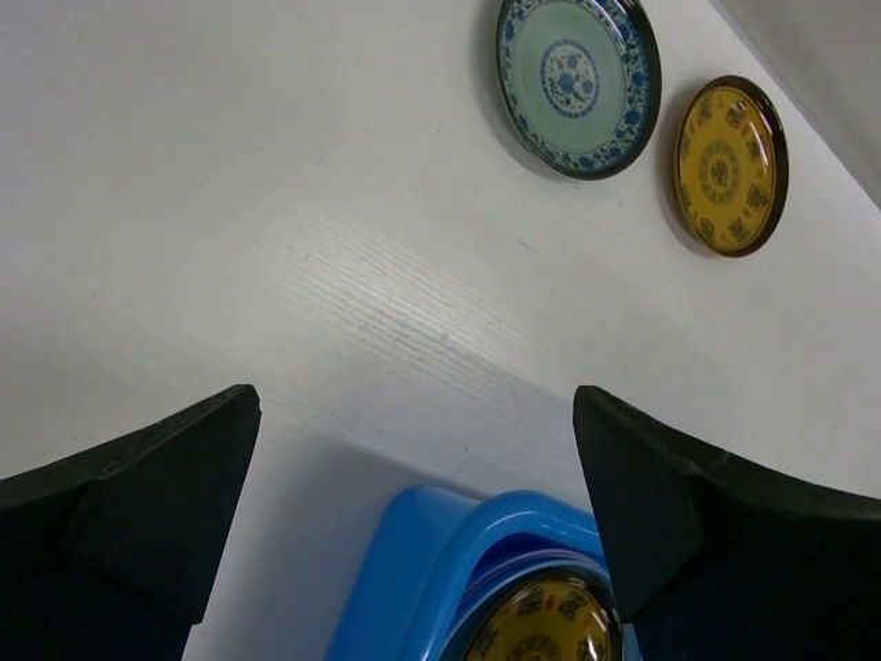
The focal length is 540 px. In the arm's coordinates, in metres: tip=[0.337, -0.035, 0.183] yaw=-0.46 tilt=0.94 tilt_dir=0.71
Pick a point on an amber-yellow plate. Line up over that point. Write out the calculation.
Amber-yellow plate: at (733, 161)
Where the gripper would land: (288, 355)
Error right in the image ~ 0.387 m
Error up in the image ~ 0.154 m
Image right, in the arm's axes = (cos(yaw), sin(yaw)) = (cos(-0.46), sin(-0.46)) = (0.896, -0.444)
Image up, in the arm's axes = (-sin(yaw), cos(yaw)) = (0.444, 0.896)
Move = error right * image right + error up * image up = 0.387 * (0.896, -0.444) + 0.154 * (0.444, 0.896) = (0.415, -0.034) m
Target = tip + move = (0.337, -0.035) + (0.415, -0.034) = (0.752, -0.069) m
Length of the move = sqrt(0.415**2 + (-0.034)**2) = 0.416 m
Lined up to begin with (within 0.02 m)? 0.416 >= 0.02, so no
